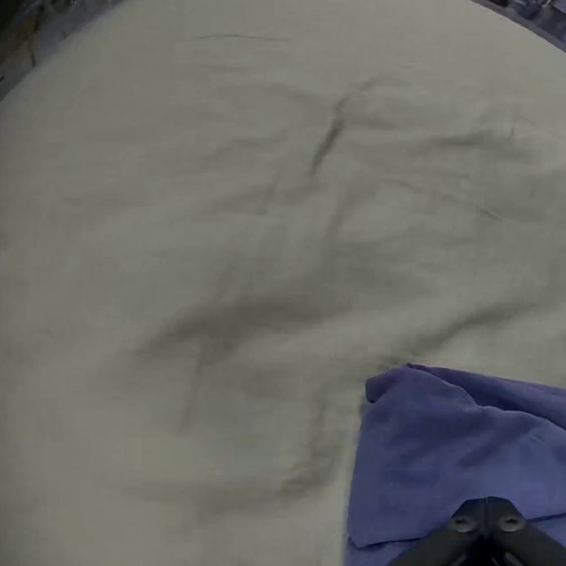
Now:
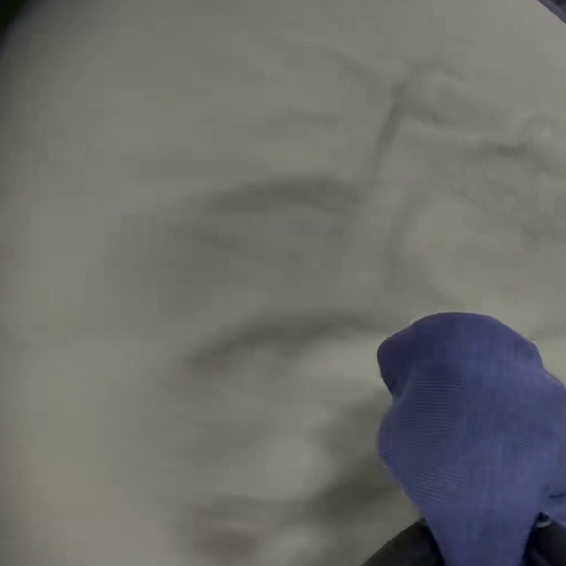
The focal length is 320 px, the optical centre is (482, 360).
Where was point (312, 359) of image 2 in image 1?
[254, 351]
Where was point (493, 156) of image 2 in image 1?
[449, 146]
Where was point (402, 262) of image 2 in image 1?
[348, 251]
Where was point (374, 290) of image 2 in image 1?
[318, 279]
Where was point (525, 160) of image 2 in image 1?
[485, 148]
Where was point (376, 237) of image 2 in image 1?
[321, 231]
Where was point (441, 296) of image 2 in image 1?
[392, 280]
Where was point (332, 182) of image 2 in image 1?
[277, 188]
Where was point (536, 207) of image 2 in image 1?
[502, 188]
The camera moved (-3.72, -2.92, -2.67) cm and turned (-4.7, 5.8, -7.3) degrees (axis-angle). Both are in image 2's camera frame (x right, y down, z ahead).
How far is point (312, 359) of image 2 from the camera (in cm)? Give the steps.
Same point in image 1: (254, 351)
Lens distortion: too large to triangulate
Estimated depth ≈ 14.4 cm
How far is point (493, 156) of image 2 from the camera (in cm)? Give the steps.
Same point in image 1: (449, 146)
Lens distortion: too large to triangulate
Estimated depth ≈ 24.8 cm
